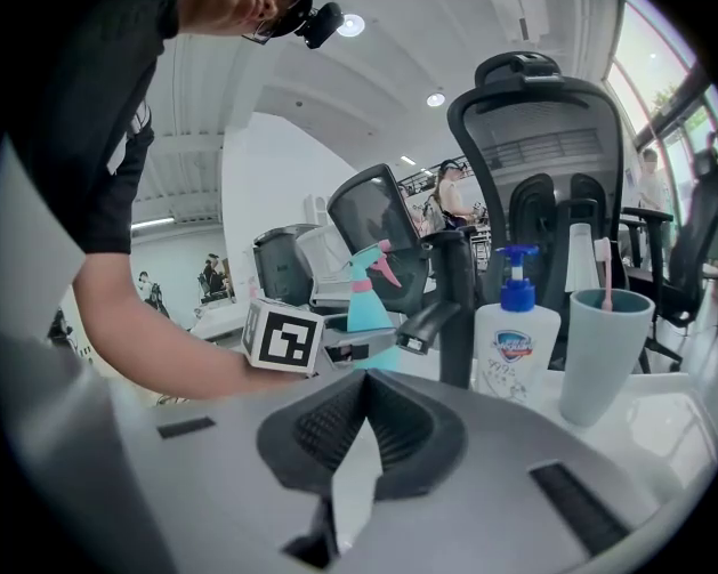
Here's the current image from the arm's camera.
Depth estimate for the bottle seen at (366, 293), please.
Approximately 0.261 meters.

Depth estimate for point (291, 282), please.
Approximately 1.380 meters.

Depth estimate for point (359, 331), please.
Approximately 0.250 meters.

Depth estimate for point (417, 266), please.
Approximately 0.652 meters.

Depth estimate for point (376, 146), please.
Approximately 4.816 meters.

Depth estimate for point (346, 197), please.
Approximately 0.710 meters.

